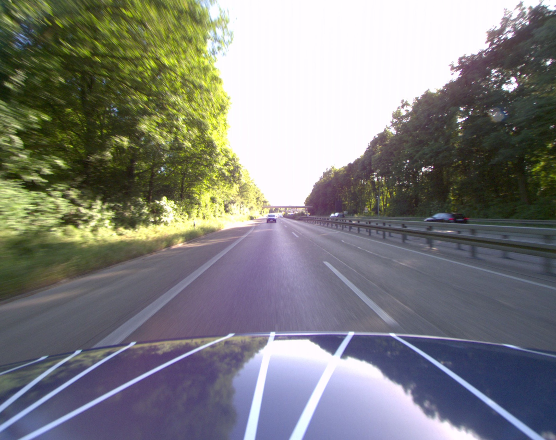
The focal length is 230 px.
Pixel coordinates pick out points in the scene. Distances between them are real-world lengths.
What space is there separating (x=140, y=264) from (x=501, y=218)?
102 feet

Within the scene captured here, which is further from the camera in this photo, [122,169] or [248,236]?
[122,169]

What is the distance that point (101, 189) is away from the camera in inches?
528

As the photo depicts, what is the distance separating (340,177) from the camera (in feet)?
242

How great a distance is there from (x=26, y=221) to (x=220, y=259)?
7.29 metres

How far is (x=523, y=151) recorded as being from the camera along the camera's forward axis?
18.7m

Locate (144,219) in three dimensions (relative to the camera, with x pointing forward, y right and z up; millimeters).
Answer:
(16548, -9632, 49)

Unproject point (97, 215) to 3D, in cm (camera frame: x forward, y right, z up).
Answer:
(1141, -905, 21)

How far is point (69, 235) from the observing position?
982 cm

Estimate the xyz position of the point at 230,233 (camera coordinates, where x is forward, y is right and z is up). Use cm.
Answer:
(2009, -412, -119)

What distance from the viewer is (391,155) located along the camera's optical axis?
42205mm

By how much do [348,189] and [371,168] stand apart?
27.4 m

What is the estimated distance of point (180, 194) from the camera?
3169cm

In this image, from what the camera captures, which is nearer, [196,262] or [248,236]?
[196,262]

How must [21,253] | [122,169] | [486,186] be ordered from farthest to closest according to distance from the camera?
[486,186], [122,169], [21,253]

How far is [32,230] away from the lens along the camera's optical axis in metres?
9.15

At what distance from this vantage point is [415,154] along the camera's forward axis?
30598mm

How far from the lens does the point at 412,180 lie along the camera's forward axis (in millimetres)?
40418

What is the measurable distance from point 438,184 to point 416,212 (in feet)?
24.3

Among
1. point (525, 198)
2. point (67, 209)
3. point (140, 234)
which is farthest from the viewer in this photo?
point (525, 198)

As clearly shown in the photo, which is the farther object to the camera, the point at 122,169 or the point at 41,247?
the point at 122,169

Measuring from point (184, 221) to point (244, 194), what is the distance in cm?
4326

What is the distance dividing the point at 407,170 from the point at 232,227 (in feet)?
92.1
